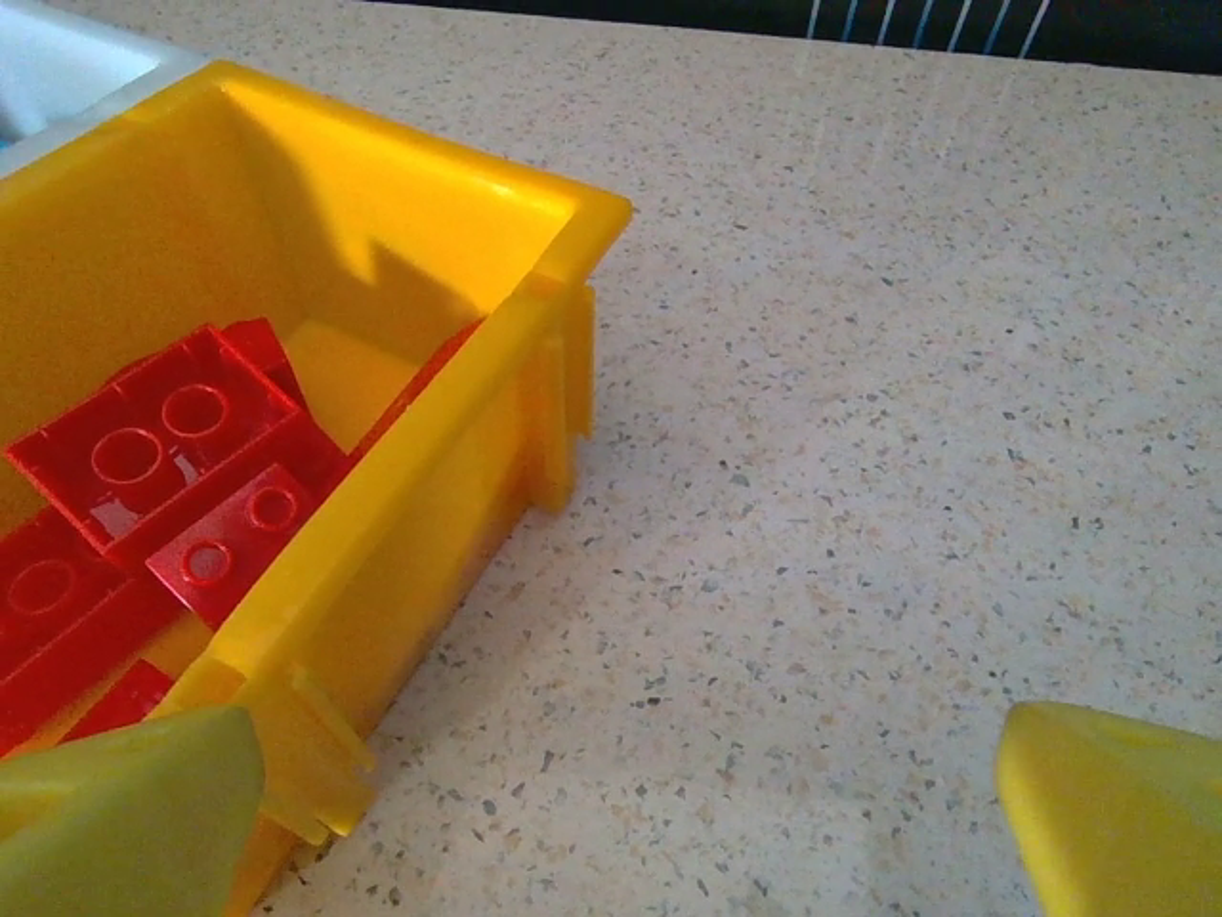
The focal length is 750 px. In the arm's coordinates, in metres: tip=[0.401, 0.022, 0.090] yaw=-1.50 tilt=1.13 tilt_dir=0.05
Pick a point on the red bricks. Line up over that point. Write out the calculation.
Red bricks: at (163, 440)
Spot straight below the gripper: (606, 866)
Error right in the picture ~ -0.095 m
Error up in the picture ~ 0.069 m
Picture right, in the arm's axes = (cos(yaw), sin(yaw)) = (cos(-1.50), sin(-1.50)) = (0.071, -0.997)
Picture up, in the arm's axes = (-sin(yaw), cos(yaw)) = (0.997, 0.071)
Move = error right * picture right + error up * picture up = -0.095 * (0.071, -0.997) + 0.069 * (0.997, 0.071) = (0.062, 0.100) m
Goal = tip + move = (0.401, 0.022) + (0.062, 0.100) = (0.463, 0.122) m
Distance to move = sqrt(0.062**2 + 0.100**2) = 0.118 m
Lined up already (within 0.02 m)? 0.118 >= 0.02, so no
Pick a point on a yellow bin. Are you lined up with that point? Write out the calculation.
Yellow bin: at (459, 478)
Spot straight below the gripper: (606, 866)
Error right in the picture ~ -0.031 m
Error up in the picture ~ 0.058 m
Picture right, in the arm's axes = (cos(yaw), sin(yaw)) = (cos(-1.50), sin(-1.50)) = (0.071, -0.997)
Picture up, in the arm's axes = (-sin(yaw), cos(yaw)) = (0.997, 0.071)
Move = error right * picture right + error up * picture up = -0.031 * (0.071, -0.997) + 0.058 * (0.997, 0.071) = (0.056, 0.035) m
Goal = tip + move = (0.401, 0.022) + (0.056, 0.035) = (0.457, 0.057) m
Distance to move = sqrt(0.056**2 + 0.035**2) = 0.066 m
Lined up (within 0.02 m)? 0.066 >= 0.02, so no
